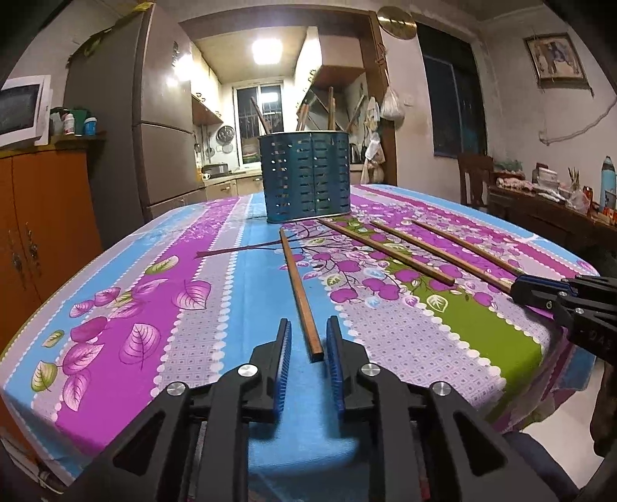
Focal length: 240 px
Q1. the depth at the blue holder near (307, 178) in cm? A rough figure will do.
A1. Around 35 cm

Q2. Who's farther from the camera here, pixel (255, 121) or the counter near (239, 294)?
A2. Pixel (255, 121)

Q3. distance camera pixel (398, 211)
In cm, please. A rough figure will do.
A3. Around 40 cm

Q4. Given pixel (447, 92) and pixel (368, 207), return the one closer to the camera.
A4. Pixel (368, 207)

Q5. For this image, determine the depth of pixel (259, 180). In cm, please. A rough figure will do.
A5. Around 304 cm

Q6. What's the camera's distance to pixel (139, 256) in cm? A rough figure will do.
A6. Around 29 cm

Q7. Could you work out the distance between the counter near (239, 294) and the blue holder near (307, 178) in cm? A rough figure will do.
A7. Around 23 cm

